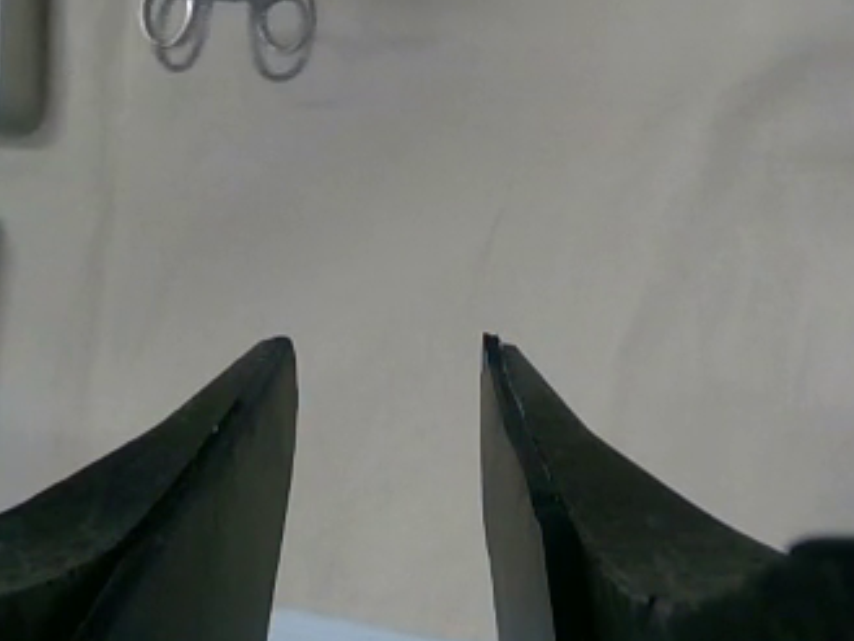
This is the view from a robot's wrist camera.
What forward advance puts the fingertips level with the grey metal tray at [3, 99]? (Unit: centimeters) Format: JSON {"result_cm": 23}
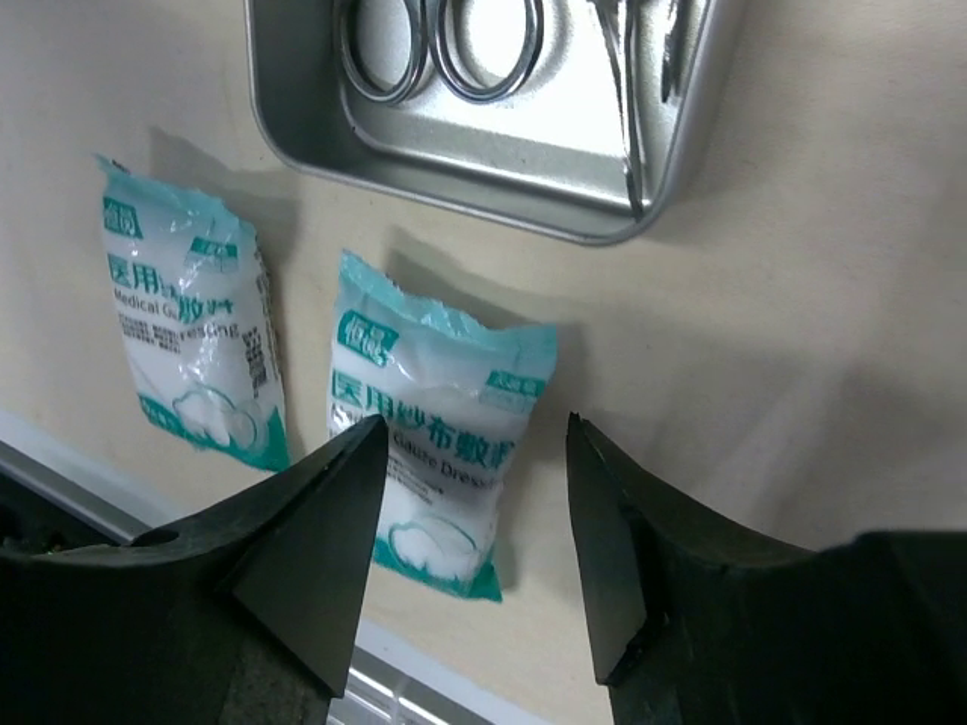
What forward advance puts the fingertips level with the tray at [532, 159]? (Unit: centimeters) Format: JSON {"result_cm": 3}
